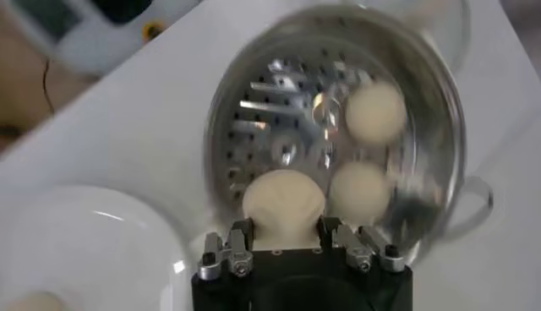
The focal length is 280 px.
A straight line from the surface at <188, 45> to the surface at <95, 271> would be thirty-eight centimetres long.
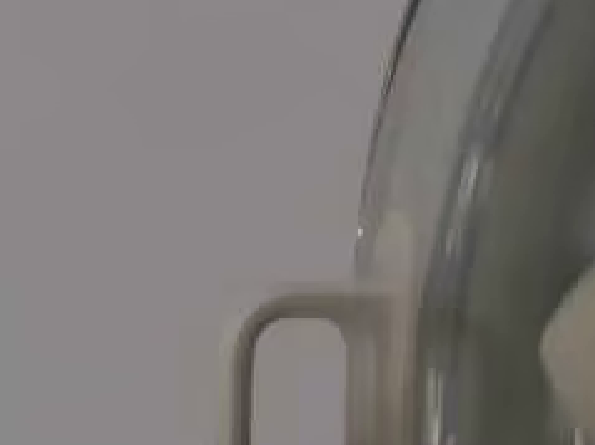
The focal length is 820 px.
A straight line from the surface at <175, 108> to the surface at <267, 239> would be ten centimetres long.
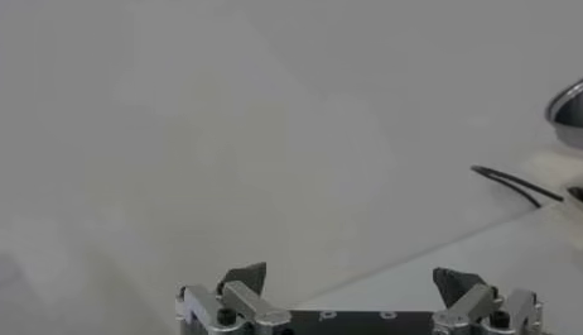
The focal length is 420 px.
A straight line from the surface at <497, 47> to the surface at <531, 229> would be twenty-nine centimetres long.
